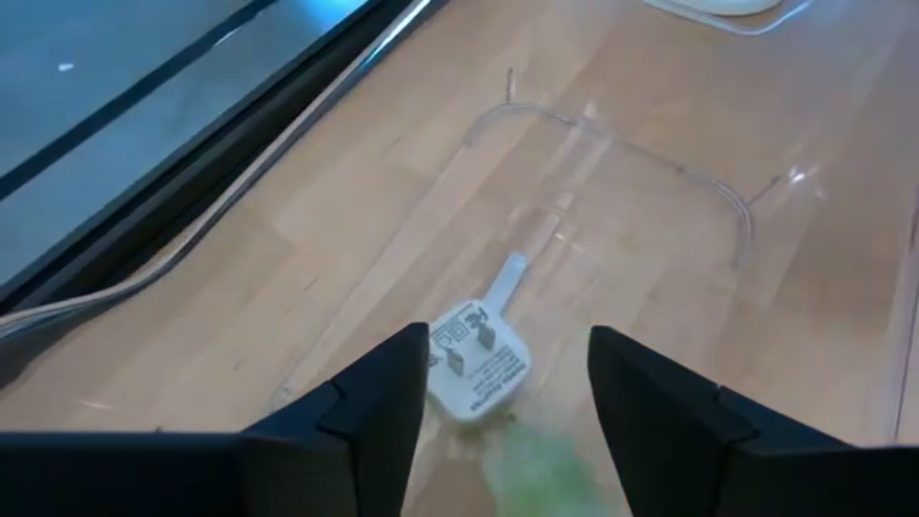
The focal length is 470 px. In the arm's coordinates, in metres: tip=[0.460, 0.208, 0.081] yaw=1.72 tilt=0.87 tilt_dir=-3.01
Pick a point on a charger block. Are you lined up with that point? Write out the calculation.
Charger block: at (480, 364)
Going straight down, the gripper lands at: (493, 394)
Offset right in the image ≈ -0.004 m
Offset up in the image ≈ 0.009 m
Image right, in the arm's axes = (cos(yaw), sin(yaw)) = (cos(1.72), sin(1.72)) = (-0.149, 0.989)
Image up, in the arm's axes = (-sin(yaw), cos(yaw)) = (-0.989, -0.149)
Move = offset right · image right + offset up · image up = -0.004 · (-0.149, 0.989) + 0.009 · (-0.989, -0.149) = (-0.008, -0.005) m
New position = tip + move = (0.460, 0.208) + (-0.008, -0.005) = (0.452, 0.203) m
Length of the move = √((-0.008)² + (-0.005)²) = 0.009 m
Lined up (within 0.02 m)? 0.009 < 0.02, so yes
